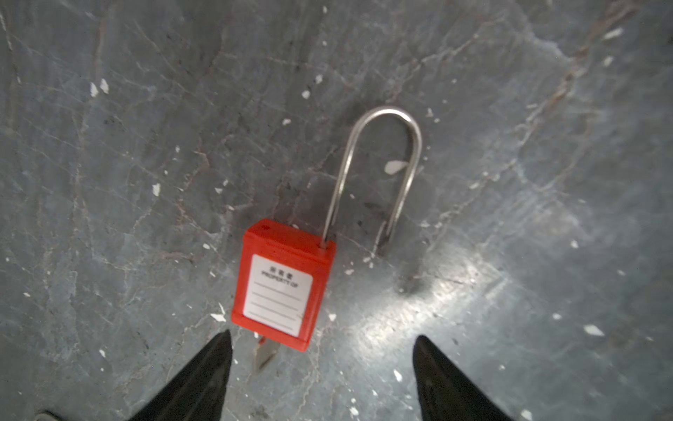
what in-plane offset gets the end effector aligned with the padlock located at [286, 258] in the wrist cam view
left 0.5 in and up 1.1 in
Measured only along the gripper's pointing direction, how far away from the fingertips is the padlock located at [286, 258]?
0.7 in
